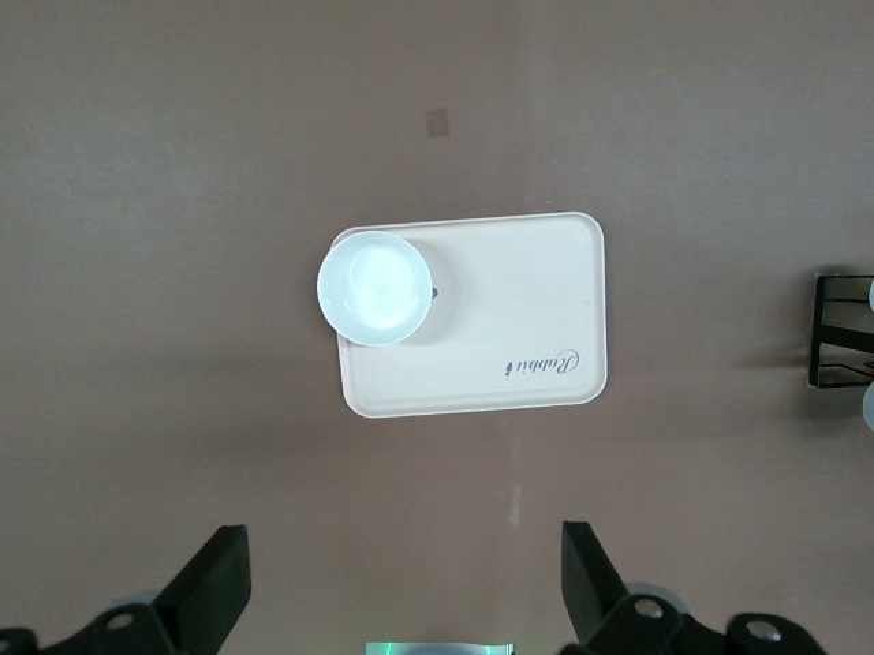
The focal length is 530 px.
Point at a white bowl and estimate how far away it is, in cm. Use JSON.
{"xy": [374, 287], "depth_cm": 58.3}
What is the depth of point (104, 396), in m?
0.619
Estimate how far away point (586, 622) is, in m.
0.122
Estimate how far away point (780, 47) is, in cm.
56.1
